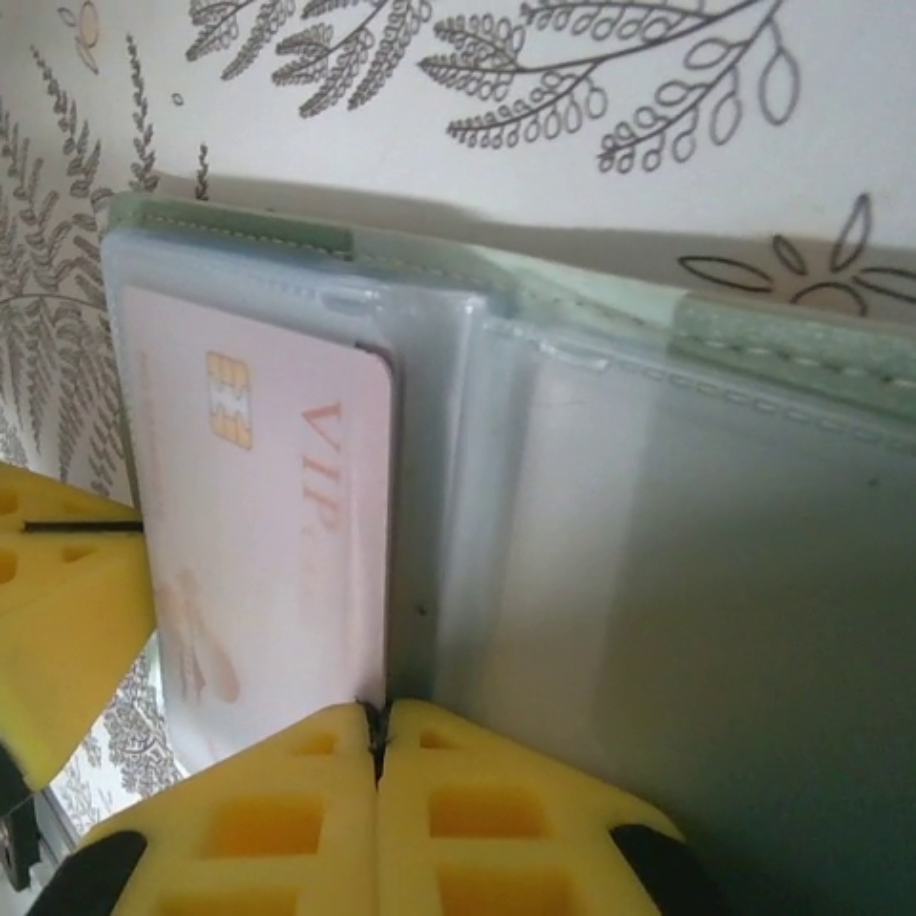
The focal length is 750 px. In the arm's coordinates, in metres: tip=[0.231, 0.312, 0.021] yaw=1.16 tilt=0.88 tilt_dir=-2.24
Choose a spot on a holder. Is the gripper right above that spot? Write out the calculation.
Holder: at (819, 344)
Spot straight below the gripper: (425, 714)
Error right in the image ~ 0.042 m
Error up in the image ~ 0.051 m
Image right, in the arm's axes = (cos(yaw), sin(yaw)) = (cos(1.16), sin(1.16)) = (0.399, 0.917)
Image up, in the arm's axes = (-sin(yaw), cos(yaw)) = (-0.917, 0.399)
Move = error right * image right + error up * image up = 0.042 * (0.399, 0.917) + 0.051 * (-0.917, 0.399) = (-0.030, 0.059) m
Goal = tip + move = (0.231, 0.312) + (-0.030, 0.059) = (0.201, 0.371) m
Distance to move = sqrt((-0.030)**2 + 0.059**2) = 0.066 m
Lined up (within 0.02 m)? 0.066 >= 0.02, so no
